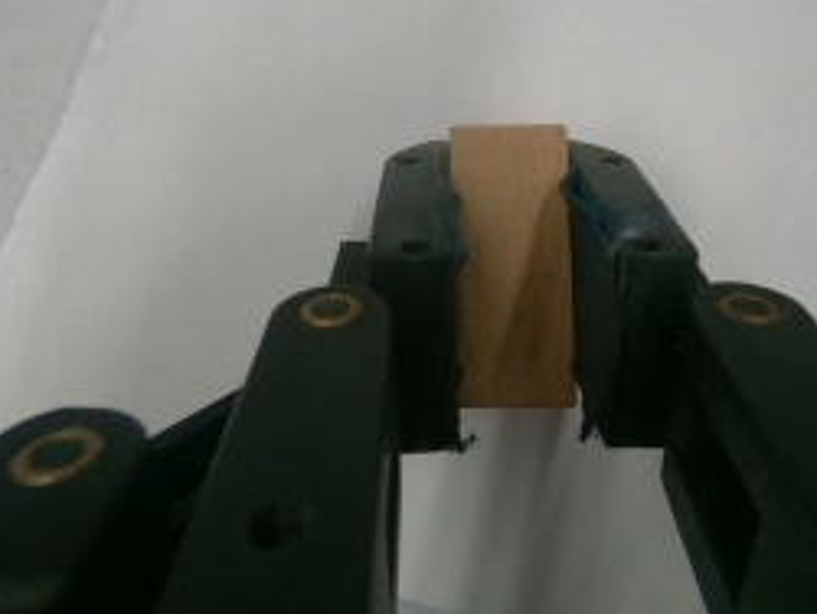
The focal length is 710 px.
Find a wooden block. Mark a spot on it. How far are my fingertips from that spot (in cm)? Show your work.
Where the fingertips would meet: at (499, 221), depth ~ 10.8 cm
Wooden block: at (514, 259), depth ~ 9.9 cm
Ahead = object depth - fingertip depth = 9.9 - 10.8 = -0.9 cm
Right of the fingertips ~ 0.2 cm
Down from the fingertips ~ 0.6 cm
Total distance = sqrt(ahead**2 + right**2 + down**2) = sqrt((-0.9)**2 + 0.2**2 + 0.6**2) = 1.1 cm
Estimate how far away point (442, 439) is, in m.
0.085
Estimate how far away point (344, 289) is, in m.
0.080
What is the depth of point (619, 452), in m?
0.106
